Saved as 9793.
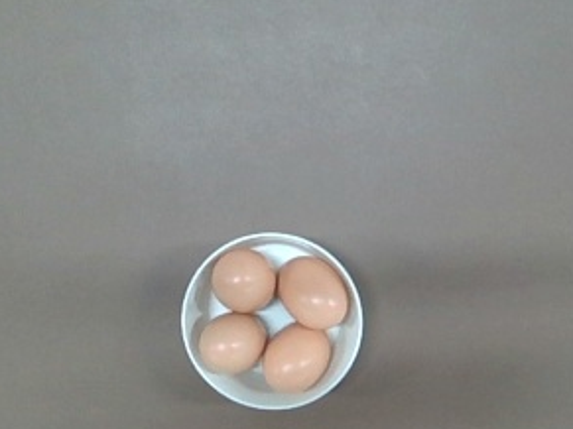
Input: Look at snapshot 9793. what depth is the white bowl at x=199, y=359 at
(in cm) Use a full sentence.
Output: The camera is separated from the white bowl at x=199, y=359 by 50.6 centimetres.
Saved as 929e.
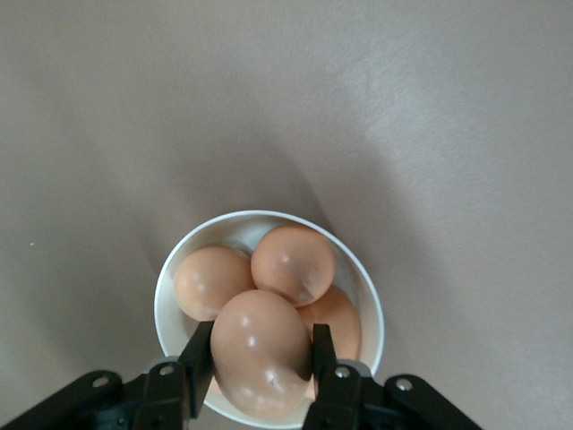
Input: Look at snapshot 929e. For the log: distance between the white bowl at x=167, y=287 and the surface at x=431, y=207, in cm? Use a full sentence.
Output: As the crow flies, the white bowl at x=167, y=287 to the surface at x=431, y=207 is 15.0 centimetres.
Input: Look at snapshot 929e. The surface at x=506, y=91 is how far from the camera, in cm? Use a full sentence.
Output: The surface at x=506, y=91 has a depth from the camera of 17.6 centimetres.
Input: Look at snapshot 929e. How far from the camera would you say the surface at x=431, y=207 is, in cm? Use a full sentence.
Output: The surface at x=431, y=207 appears at a camera distance of 19.3 centimetres.
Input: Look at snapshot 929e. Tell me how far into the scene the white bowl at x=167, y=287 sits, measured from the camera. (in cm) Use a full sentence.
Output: The white bowl at x=167, y=287 appears at a camera distance of 18.1 centimetres.
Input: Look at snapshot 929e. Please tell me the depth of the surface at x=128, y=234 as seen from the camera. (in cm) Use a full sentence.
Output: The depth of the surface at x=128, y=234 is 22.7 centimetres.
